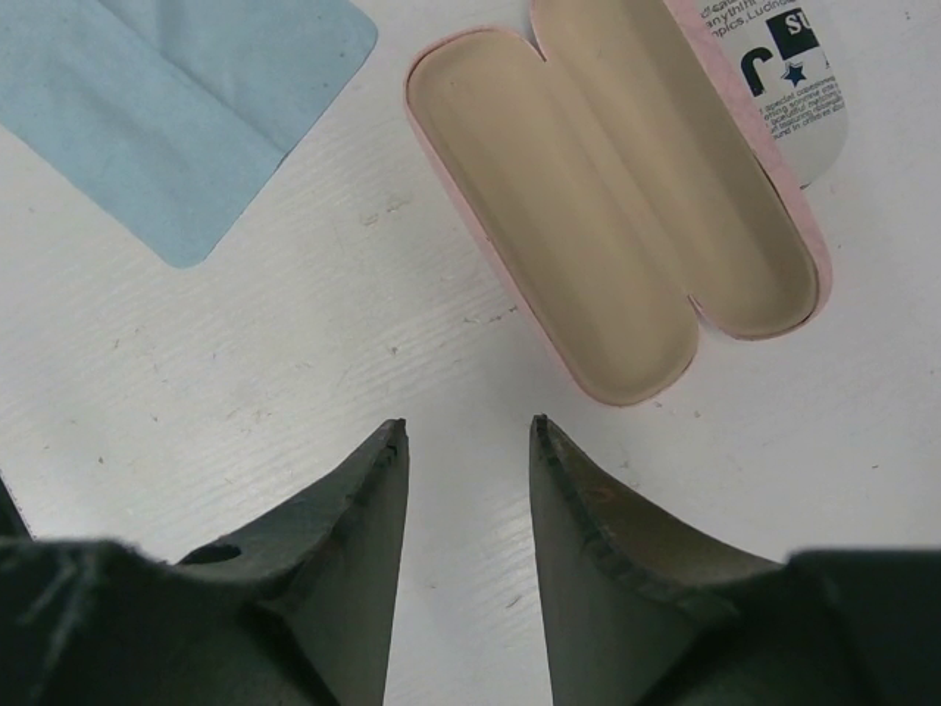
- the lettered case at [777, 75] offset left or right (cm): right: 11.4
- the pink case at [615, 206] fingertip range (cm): 15.4
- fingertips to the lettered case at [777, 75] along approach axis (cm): 14.0
